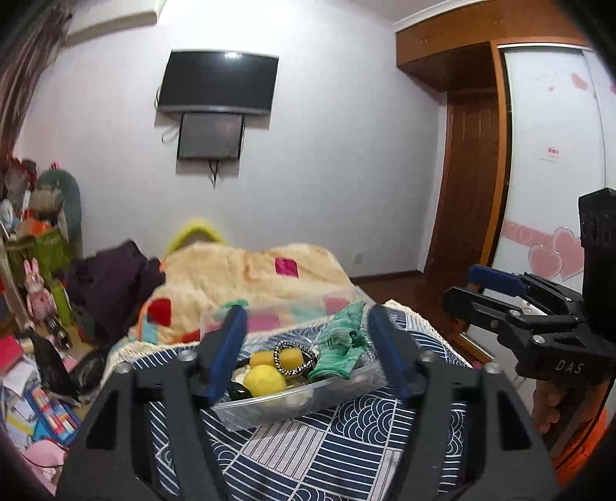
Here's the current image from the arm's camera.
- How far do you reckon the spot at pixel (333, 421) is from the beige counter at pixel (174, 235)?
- not found
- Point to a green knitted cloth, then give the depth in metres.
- (338, 355), 0.24m
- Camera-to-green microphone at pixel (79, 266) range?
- no green microphone in this image
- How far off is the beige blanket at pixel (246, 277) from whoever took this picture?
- around 0.75m
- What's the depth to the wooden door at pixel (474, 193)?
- around 1.71m
